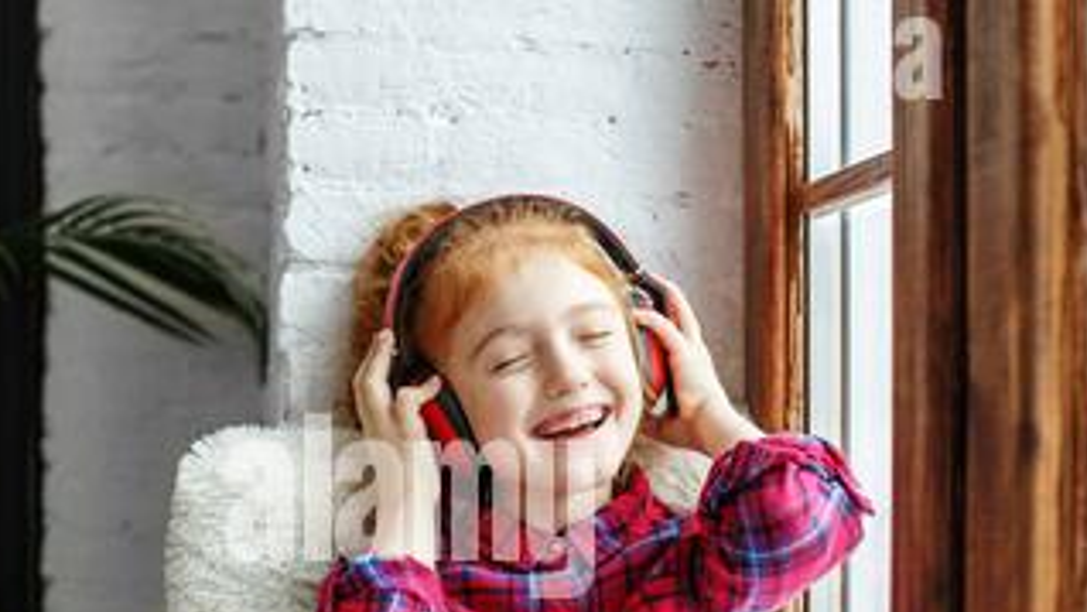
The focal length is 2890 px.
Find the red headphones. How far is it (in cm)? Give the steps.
Location: (446, 398)
Edge pixels: (387, 326), (664, 306)
Size in the image = sqrt((664 - 387)**2 + (326 - 306)**2) = 278 px
Physical size ~ 20.9 cm
Distance from the camera = focal length * physical size / size in the image = 2890 * 20.9 / 278 = 217.3 cm
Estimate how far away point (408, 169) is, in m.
2.330
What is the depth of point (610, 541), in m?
2.155
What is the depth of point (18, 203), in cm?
270.8
